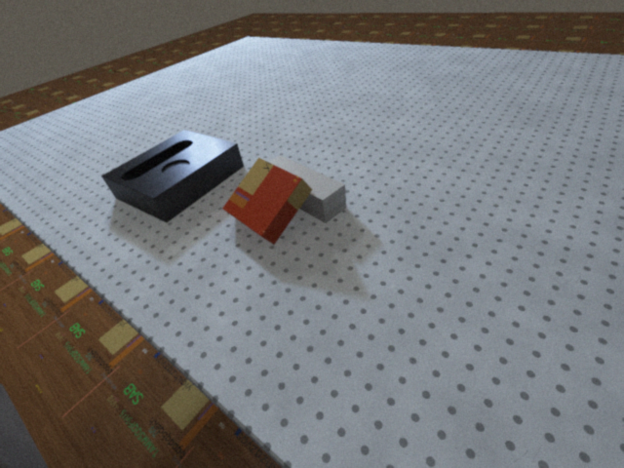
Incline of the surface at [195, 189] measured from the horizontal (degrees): 90
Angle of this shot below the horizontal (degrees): 42
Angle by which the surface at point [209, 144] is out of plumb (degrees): 90
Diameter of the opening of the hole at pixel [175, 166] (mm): 41
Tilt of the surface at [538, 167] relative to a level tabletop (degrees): 0
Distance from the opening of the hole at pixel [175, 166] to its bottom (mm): 4
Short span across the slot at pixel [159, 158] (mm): 34
